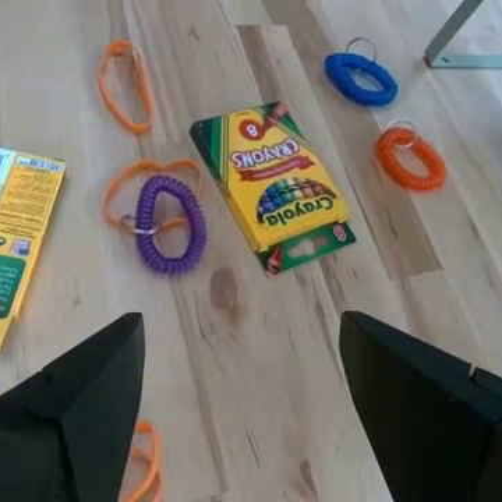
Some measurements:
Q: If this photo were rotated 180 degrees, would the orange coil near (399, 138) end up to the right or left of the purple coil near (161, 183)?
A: left
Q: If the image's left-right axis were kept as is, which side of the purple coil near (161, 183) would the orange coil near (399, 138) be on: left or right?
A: right
